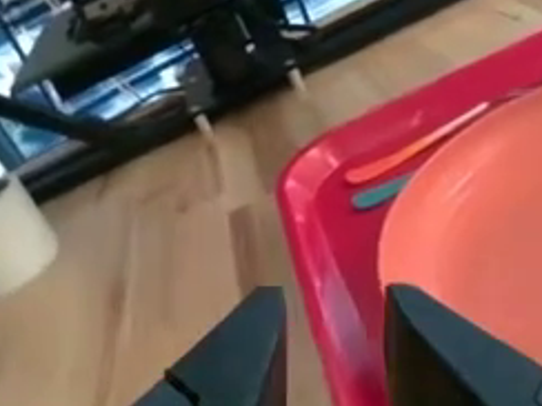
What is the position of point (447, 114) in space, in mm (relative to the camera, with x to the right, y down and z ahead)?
(133, -67, 539)

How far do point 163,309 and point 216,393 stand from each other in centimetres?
42.7

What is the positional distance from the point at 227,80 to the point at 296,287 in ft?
1.196

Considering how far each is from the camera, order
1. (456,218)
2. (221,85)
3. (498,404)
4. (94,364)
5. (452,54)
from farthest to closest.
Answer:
(221,85)
(452,54)
(94,364)
(456,218)
(498,404)

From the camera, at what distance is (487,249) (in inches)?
14.81

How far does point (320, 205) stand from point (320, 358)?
17.8 centimetres

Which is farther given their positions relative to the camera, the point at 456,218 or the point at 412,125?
the point at 412,125

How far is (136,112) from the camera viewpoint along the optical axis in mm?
812

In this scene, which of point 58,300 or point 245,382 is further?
point 58,300

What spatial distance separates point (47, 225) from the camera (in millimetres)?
663

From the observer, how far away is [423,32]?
0.706 meters

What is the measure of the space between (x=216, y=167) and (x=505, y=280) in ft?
1.161

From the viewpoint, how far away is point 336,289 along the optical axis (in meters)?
0.403

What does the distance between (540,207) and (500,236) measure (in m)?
0.029

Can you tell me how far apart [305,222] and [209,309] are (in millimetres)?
82

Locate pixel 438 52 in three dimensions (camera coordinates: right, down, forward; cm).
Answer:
(15.3, -13.8, 65.3)

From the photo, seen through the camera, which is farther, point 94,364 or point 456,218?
point 94,364

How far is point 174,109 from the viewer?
0.776 m

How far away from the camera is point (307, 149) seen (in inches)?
21.27

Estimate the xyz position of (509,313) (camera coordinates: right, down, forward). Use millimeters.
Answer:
(111, 51, 334)

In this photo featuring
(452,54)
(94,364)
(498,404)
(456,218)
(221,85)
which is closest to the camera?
(498,404)

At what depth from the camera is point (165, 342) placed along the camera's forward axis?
0.453 metres

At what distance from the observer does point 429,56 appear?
0.653m
